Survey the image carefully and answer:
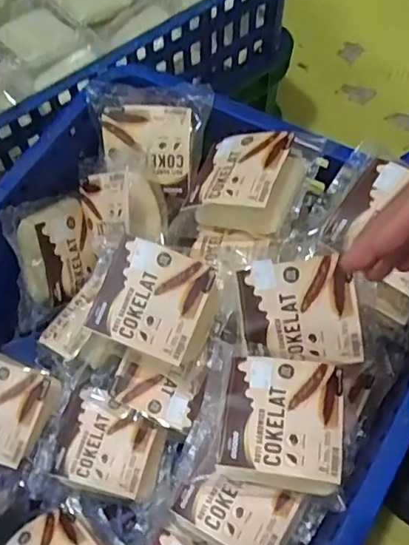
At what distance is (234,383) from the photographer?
417 mm

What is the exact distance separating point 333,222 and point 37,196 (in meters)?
0.317

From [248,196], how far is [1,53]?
1.443 ft

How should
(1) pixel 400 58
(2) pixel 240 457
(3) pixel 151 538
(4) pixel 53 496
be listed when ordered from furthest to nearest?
(1) pixel 400 58 → (4) pixel 53 496 → (3) pixel 151 538 → (2) pixel 240 457

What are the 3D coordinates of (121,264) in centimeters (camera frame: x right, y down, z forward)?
(-7.2, -0.6, 47.2)

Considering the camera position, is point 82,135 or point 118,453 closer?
point 118,453

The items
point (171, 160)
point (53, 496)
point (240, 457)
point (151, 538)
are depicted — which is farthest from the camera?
point (171, 160)

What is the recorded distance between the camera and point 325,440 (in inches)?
15.55

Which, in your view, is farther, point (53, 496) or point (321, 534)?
point (53, 496)

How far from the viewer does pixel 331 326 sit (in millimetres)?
428

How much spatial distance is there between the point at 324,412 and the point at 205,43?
47.4 centimetres

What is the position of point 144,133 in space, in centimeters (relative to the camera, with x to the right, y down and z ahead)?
(-6.0, -13.5, 55.5)

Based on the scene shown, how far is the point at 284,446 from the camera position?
391mm

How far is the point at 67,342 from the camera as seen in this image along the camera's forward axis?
0.493 m

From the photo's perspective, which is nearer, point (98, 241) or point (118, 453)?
point (118, 453)

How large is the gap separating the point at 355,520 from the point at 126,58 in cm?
50.3

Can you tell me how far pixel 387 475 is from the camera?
38.1 cm

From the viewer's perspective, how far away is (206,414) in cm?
42.3

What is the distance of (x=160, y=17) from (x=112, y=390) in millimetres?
494

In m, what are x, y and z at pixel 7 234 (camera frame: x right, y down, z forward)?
(-0.186, -0.036, 0.515)

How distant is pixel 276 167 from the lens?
19.19 inches

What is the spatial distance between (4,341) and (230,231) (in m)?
0.265

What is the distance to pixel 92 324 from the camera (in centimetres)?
46.0
